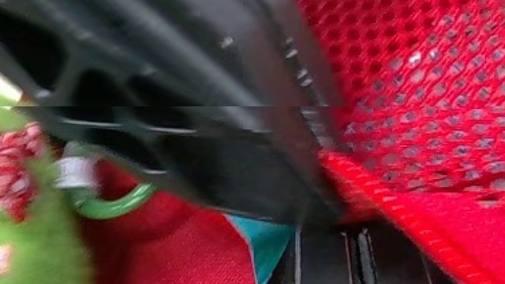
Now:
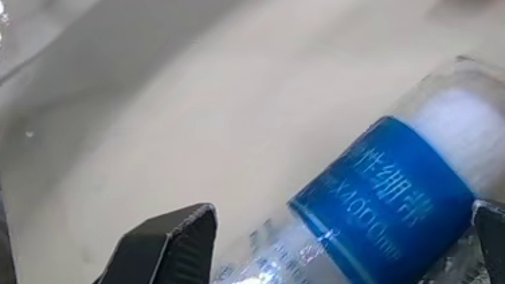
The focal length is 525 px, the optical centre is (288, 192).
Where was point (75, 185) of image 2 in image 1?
out of view
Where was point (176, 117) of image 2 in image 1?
out of view
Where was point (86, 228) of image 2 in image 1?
out of view
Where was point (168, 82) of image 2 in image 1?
out of view
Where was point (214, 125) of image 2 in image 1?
out of view
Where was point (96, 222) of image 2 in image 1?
out of view
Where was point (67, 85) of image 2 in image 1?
out of view
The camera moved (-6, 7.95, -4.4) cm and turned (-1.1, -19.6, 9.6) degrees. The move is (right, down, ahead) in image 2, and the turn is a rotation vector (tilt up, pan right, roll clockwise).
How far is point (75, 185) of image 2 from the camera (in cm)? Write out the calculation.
Match in image 1: out of view, so can't triangulate
Depth by eye ≈ 20.8 cm
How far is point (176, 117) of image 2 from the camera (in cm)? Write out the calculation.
Match in image 1: out of view, so can't triangulate
Depth by eye ≈ 19.7 cm
